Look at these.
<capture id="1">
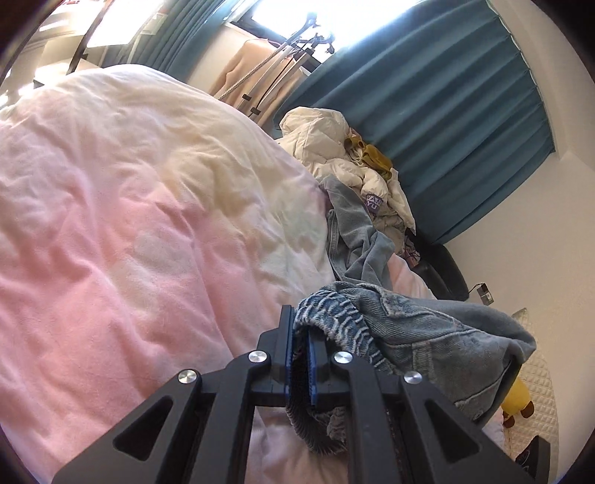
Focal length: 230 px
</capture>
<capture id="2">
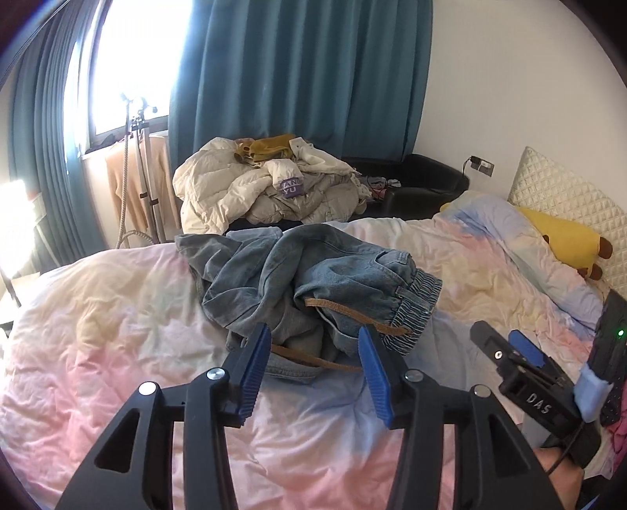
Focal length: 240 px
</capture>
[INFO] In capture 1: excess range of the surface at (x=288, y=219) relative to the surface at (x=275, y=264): 65 mm.
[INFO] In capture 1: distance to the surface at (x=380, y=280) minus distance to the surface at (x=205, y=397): 245 mm.
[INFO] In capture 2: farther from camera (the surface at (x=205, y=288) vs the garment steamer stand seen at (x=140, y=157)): The garment steamer stand seen at (x=140, y=157).
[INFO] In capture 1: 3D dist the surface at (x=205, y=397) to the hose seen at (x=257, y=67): 1152 mm.
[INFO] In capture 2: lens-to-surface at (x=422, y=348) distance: 376 mm.
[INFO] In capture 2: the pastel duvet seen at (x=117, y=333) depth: 290 mm.
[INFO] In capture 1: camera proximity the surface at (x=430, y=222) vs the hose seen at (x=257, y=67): The hose seen at (x=257, y=67).
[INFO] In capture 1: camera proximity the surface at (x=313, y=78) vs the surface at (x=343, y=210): The surface at (x=343, y=210).
